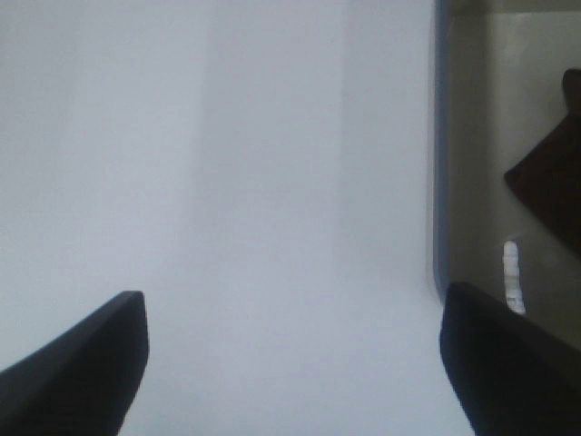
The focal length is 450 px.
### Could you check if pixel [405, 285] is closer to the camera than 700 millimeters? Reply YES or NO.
YES.

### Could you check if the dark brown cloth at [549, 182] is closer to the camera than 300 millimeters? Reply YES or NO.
NO.

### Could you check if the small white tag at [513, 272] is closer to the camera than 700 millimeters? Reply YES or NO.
YES.

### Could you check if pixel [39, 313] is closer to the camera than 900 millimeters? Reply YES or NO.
YES.

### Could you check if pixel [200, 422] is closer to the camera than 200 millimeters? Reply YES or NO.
NO.

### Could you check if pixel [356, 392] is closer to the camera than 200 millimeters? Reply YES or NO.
NO.

